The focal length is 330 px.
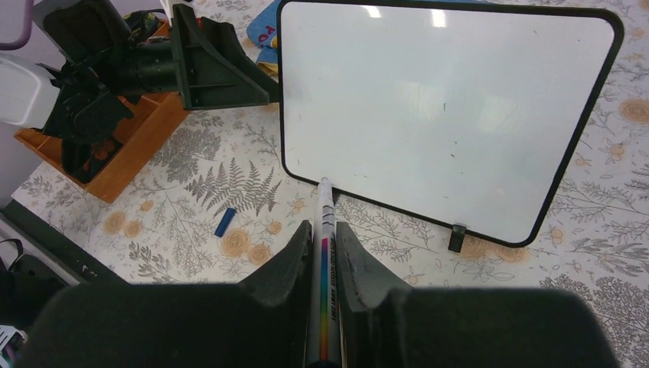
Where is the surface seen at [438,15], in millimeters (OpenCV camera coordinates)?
(93, -144, 275)

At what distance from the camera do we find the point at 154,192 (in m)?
0.512

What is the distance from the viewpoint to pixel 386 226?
0.401 meters

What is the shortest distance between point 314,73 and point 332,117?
5.1 cm

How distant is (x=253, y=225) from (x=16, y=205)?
473 millimetres

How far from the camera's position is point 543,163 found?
28.4 centimetres

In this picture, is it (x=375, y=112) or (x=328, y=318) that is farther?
(x=375, y=112)

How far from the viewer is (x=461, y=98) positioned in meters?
0.295

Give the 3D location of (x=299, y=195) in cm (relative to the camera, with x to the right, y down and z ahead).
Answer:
(-3.8, 1.0, 44.9)

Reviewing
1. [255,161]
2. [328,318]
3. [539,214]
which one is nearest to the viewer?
[328,318]

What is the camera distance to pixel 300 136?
40.4cm

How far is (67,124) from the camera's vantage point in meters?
0.339

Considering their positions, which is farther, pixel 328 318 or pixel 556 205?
pixel 556 205

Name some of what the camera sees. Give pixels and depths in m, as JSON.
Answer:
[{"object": "white marker", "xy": [324, 253], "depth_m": 0.119}]

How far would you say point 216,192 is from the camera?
48.4cm

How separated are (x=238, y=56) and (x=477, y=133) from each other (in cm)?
28.2

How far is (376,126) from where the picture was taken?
1.137 ft

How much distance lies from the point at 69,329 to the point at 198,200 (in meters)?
0.483
